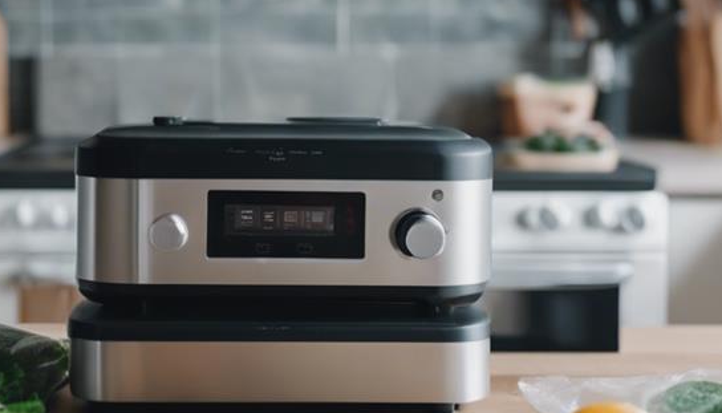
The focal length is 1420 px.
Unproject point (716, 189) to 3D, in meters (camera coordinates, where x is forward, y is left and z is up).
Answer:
(2.89, -0.72, 0.04)

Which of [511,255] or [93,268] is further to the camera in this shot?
[511,255]

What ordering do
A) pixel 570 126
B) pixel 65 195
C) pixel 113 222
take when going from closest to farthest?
1. pixel 113 222
2. pixel 65 195
3. pixel 570 126

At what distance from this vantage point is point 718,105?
3.50 m

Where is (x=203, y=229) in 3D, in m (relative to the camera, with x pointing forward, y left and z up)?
(1.23, 0.14, -0.02)

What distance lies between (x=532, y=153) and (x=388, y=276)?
1714mm

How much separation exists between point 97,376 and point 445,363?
302 mm

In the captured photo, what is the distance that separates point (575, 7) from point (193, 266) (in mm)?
2490

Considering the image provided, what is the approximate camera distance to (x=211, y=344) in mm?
1227

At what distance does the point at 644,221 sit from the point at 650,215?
22 millimetres

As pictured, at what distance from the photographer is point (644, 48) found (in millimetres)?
3689

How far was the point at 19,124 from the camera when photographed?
3.61 meters

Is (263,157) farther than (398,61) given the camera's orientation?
No

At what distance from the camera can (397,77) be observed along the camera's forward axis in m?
3.60

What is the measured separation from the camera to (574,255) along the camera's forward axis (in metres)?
2.83

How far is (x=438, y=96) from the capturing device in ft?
11.9

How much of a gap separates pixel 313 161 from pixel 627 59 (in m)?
2.54

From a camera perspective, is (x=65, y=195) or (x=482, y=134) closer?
(x=65, y=195)

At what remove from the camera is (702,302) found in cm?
295

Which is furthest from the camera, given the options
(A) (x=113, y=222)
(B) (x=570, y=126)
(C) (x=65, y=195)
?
(B) (x=570, y=126)

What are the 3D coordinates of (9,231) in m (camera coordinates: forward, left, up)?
(2.77, 0.69, -0.05)

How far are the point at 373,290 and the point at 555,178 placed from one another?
5.31 feet

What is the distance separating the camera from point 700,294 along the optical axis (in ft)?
9.68
